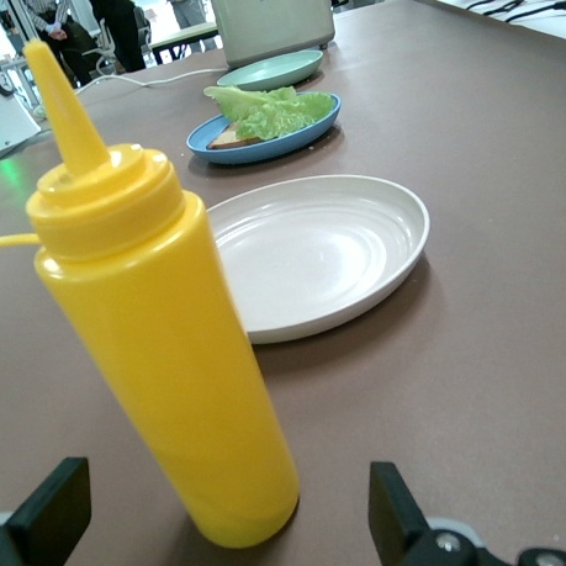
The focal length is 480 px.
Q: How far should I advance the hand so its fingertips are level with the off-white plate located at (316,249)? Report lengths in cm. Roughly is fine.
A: Roughly 19 cm ahead of the tips.
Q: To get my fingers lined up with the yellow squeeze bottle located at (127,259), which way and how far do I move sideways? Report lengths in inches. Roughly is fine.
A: 1 in left.
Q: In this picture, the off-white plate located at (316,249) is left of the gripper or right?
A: Going by the photo, right.
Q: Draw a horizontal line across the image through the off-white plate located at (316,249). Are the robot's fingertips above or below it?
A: In the image, the robot's fingertips are below the off-white plate located at (316,249).
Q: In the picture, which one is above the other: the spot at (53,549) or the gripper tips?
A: The gripper tips appear above the spot at (53,549) in the picture.
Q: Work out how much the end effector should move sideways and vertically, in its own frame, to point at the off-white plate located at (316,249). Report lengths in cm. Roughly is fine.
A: Move 5 cm right and 7 cm up.
